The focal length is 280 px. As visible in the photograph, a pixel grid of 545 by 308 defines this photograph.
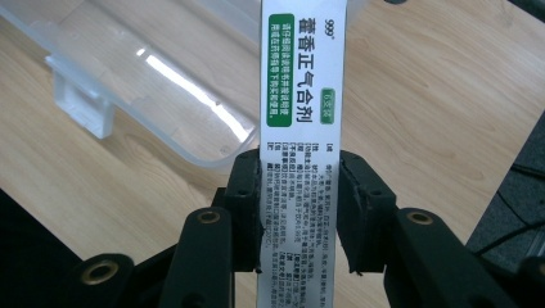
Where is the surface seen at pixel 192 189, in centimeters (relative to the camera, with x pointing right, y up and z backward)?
(-9.1, -4.0, -32.2)

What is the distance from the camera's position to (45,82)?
0.341 meters

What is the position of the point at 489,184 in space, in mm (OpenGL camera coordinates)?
(263, -36, -333)

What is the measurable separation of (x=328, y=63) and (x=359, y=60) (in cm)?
29.8

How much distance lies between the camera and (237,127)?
1.107 ft

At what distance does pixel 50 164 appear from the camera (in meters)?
0.322

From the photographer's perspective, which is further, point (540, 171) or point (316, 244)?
point (540, 171)

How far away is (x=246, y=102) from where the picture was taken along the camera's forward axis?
1.127ft

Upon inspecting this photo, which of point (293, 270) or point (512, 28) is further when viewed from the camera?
point (512, 28)

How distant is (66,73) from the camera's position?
0.242m

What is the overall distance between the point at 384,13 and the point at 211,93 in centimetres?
25.8

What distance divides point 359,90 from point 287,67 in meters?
0.284

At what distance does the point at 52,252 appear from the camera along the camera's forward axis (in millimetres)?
341

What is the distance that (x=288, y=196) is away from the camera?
0.097 meters

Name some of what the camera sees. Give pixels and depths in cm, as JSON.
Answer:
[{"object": "medicine box", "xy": [300, 116], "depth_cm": 9.5}]

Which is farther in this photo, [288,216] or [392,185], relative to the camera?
[392,185]

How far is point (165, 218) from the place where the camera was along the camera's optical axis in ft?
1.031

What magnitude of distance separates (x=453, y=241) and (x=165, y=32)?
390mm
